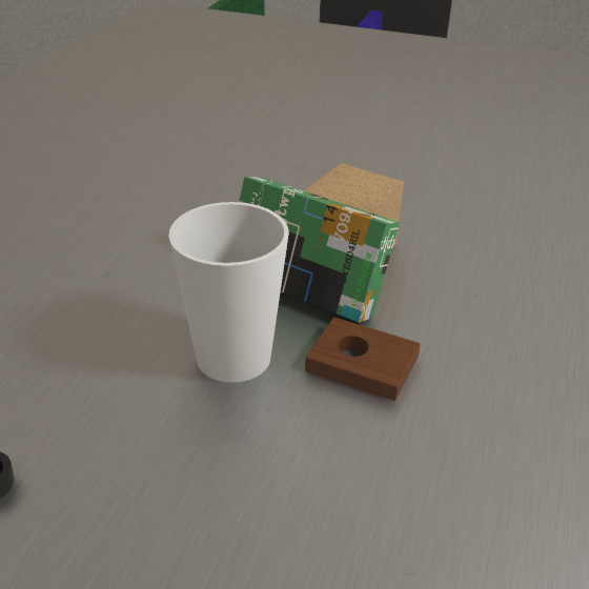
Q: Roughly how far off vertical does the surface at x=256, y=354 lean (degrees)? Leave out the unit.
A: 6
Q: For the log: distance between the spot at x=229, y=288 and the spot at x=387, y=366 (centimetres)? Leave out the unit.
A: 13
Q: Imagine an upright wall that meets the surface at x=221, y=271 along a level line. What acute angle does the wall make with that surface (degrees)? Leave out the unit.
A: 6
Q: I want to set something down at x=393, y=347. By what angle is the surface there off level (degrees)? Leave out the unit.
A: 0
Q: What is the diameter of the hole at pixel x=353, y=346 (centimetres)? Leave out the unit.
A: 2
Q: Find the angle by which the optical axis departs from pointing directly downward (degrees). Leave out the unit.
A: 53
